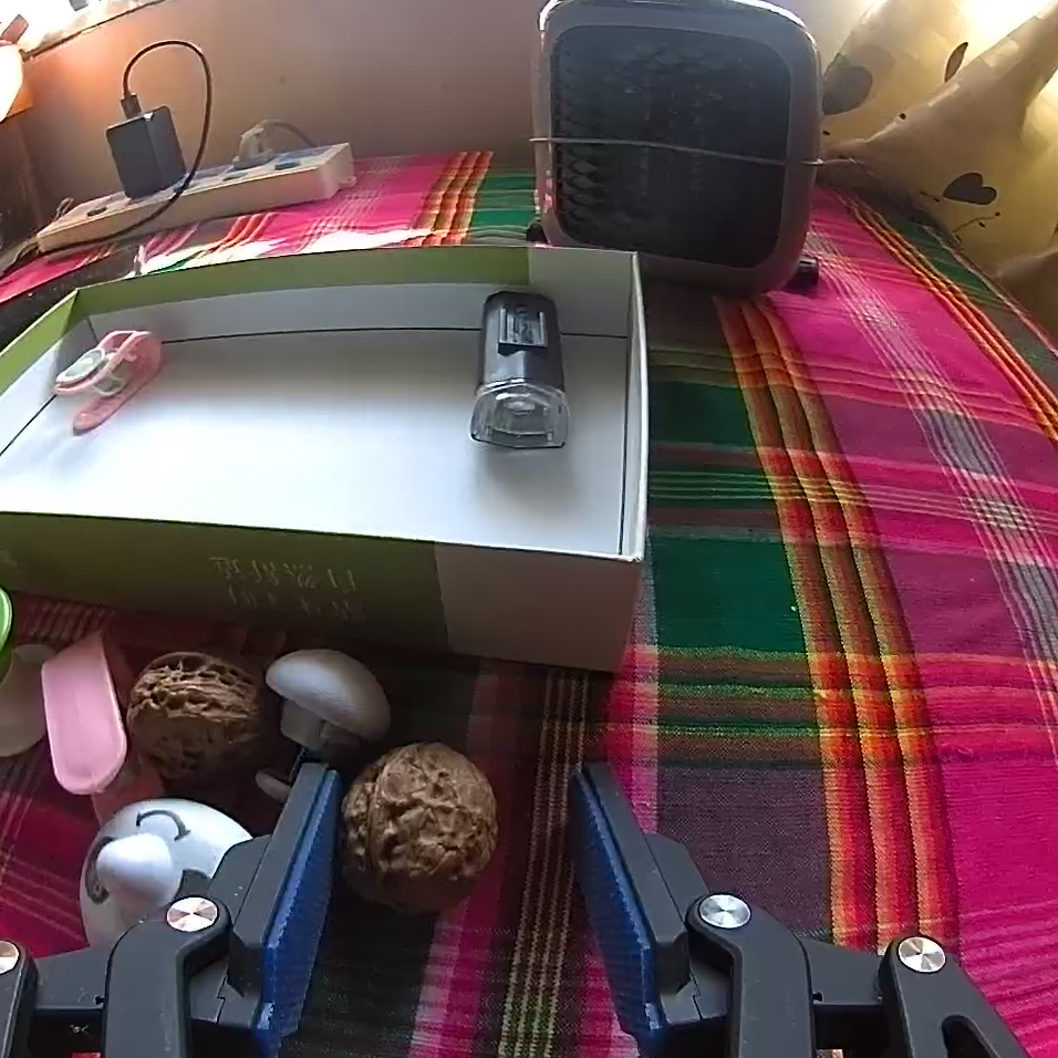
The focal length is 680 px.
Trimming the image upward from its lower edge, which of the pink clip or the white mushroom is the first to be trimmed off? Answer: the white mushroom
If the two were slid sideways, each keeping its distance from the camera, until they overlapped in the picture, which of the white mushroom or the pink clip would be partly hidden? Answer: the pink clip
To tow the pink clip closer to the centre of the photo, which side of it should the rope be tied to, right or left? Answer: right
Would the pink clip need a longer hook than the walnut to pull it in to the camera? Answer: yes
After a horizontal flip of the picture, would the walnut sit further to the left or right than the pink clip? Answer: left
For an observer way out past the black flashlight and the walnut, facing the camera, which would be the foreground object, the walnut or the black flashlight? Answer: the black flashlight
